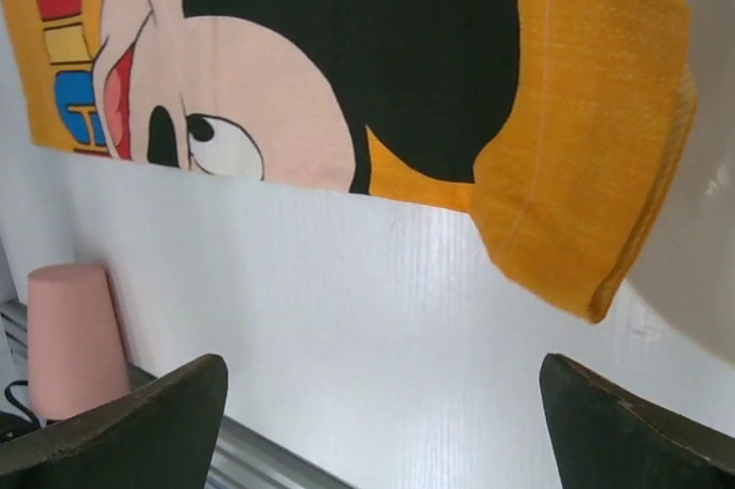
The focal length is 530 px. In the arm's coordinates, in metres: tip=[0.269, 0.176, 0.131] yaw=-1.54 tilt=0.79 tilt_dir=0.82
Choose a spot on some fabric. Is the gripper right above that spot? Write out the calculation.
Fabric: pixel (157, 42)
Where the gripper would land: (539, 264)
Offset right in the image ~ -0.271 m
Offset up in the image ~ 0.104 m
Image right, in the arm's axes = (cos(yaw), sin(yaw)) = (cos(-1.54), sin(-1.54)) = (0.031, -1.000)
Image up, in the arm's axes = (-sin(yaw), cos(yaw)) = (1.000, 0.031)
Move = offset right * image right + offset up * image up = -0.271 * (0.031, -1.000) + 0.104 * (1.000, 0.031) = (0.096, 0.274) m
New position = tip + move = (0.269, 0.176) + (0.096, 0.274) = (0.365, 0.450) m
Distance to move = sqrt(0.096**2 + 0.274**2) = 0.290 m
Lined up (within 0.02 m)? 0.290 >= 0.02, so no
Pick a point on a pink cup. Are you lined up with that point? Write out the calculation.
Pink cup: pixel (79, 373)
Where the gripper would land: (539, 264)
Offset right in the image ~ -0.400 m
Offset up in the image ~ -0.169 m
Image right, in the arm's axes = (cos(yaw), sin(yaw)) = (cos(-1.54), sin(-1.54)) = (0.031, -1.000)
Image up, in the arm's axes = (-sin(yaw), cos(yaw)) = (1.000, 0.031)
Move = offset right * image right + offset up * image up = -0.400 * (0.031, -1.000) + (-0.169) * (1.000, 0.031) = (-0.181, 0.395) m
New position = tip + move = (0.269, 0.176) + (-0.181, 0.395) = (0.088, 0.571) m
Distance to move = sqrt((-0.181)**2 + 0.395**2) = 0.434 m
Lined up (within 0.02 m)? 0.434 >= 0.02, so no
